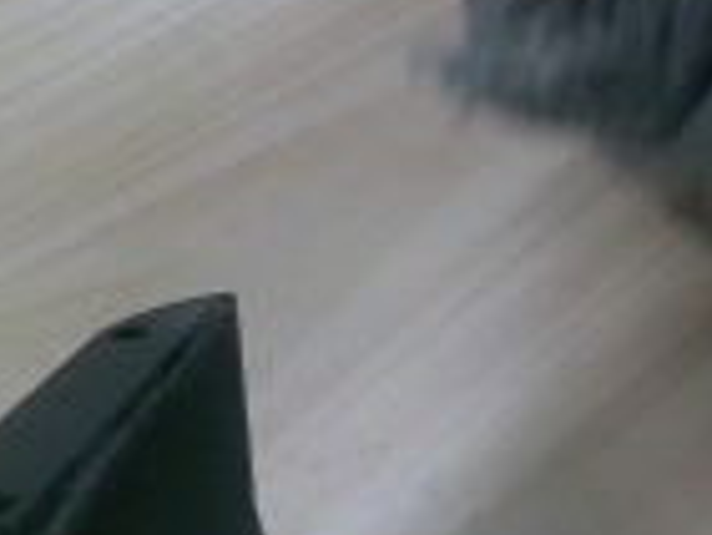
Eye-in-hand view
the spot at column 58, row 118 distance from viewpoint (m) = 0.191
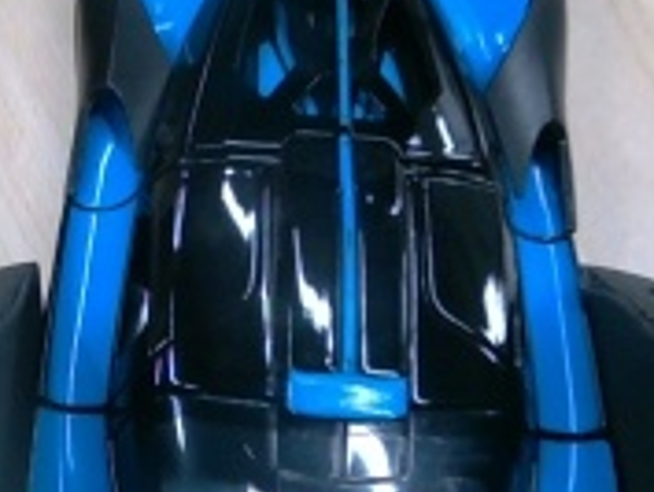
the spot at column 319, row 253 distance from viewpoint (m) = 0.081
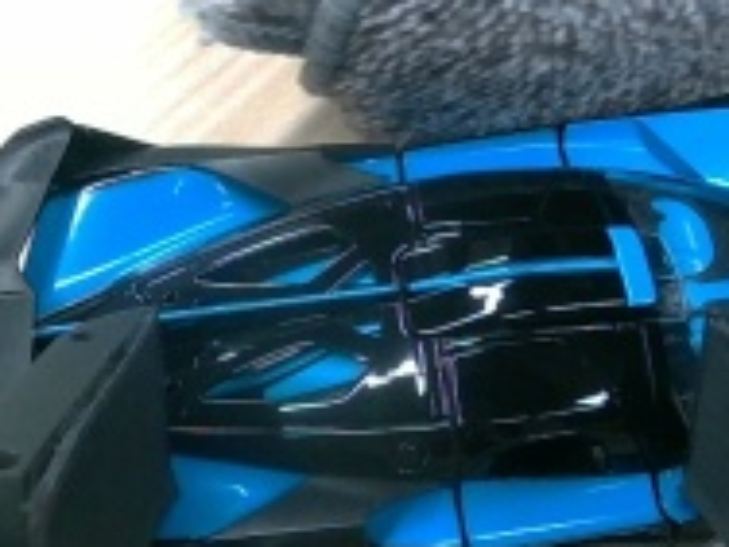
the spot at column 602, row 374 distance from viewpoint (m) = 0.109
